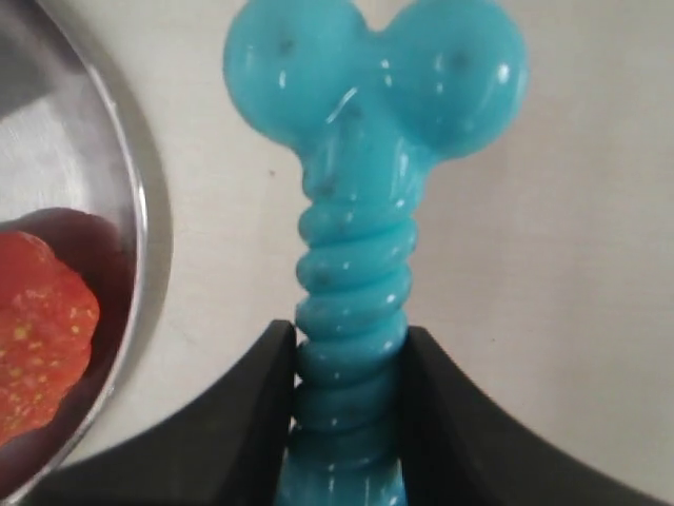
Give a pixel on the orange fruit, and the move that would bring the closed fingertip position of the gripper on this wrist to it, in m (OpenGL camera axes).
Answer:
(37, 328), offset (-0.094, 0.004, -0.042)

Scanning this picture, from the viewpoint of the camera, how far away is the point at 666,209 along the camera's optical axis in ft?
0.73

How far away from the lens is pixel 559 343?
226 millimetres

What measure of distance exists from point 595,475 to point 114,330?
0.603ft

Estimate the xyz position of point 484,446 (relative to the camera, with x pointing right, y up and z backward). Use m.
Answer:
(0.020, -0.029, -0.070)

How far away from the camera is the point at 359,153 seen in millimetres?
99

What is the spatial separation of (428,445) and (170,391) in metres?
0.16

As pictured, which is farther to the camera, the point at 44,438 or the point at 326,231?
the point at 44,438

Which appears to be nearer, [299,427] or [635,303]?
[299,427]

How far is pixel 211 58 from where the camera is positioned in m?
0.21

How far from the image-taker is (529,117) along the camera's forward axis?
0.708 feet

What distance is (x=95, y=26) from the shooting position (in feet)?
0.66

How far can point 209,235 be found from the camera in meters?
0.21

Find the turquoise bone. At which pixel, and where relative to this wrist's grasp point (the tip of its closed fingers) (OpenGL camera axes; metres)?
(358, 211), offset (0.003, 0.038, 0.020)

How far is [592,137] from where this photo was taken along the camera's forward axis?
0.716 ft

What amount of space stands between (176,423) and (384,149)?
5.9 centimetres

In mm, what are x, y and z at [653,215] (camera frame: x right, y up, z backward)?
(135, 7, -223)

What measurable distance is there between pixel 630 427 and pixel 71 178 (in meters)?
0.26
